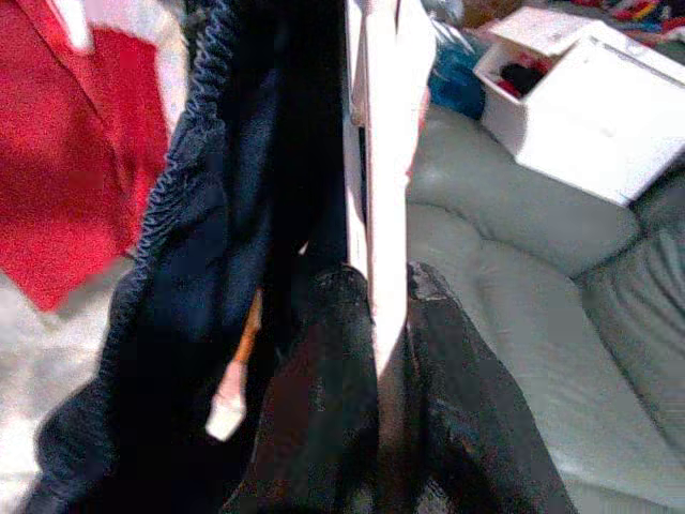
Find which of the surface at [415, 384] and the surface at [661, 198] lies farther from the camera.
the surface at [661, 198]

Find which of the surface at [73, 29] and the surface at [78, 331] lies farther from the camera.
the surface at [78, 331]

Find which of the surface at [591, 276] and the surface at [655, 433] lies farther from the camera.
the surface at [591, 276]

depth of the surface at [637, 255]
34.5 inches

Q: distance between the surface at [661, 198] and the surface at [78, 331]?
51.7 inches

